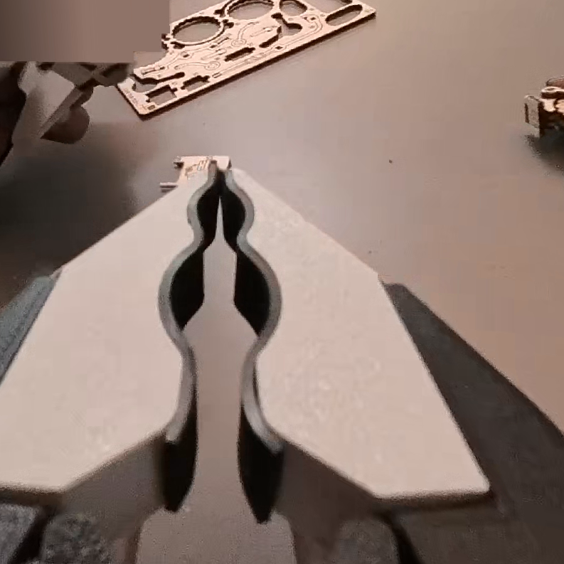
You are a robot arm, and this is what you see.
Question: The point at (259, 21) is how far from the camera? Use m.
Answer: 0.365 meters

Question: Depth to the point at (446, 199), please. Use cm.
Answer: 25.1 centimeters

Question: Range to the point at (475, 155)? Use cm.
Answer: 26.5 centimeters

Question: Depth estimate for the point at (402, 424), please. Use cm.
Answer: 7.6 centimeters

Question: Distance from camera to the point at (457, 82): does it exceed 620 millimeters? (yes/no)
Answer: No

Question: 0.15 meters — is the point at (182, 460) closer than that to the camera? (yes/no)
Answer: Yes

